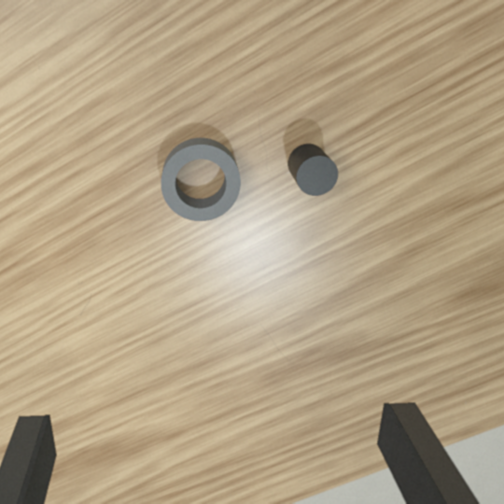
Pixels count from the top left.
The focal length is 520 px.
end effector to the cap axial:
18.9 cm
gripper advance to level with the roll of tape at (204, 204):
21.0 cm
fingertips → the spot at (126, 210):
23.0 cm
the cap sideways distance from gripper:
right by 7.2 cm
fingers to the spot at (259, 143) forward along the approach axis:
22.1 cm
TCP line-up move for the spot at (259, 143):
right by 4.5 cm; up by 2.7 cm
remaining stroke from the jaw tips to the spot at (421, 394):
21.9 cm
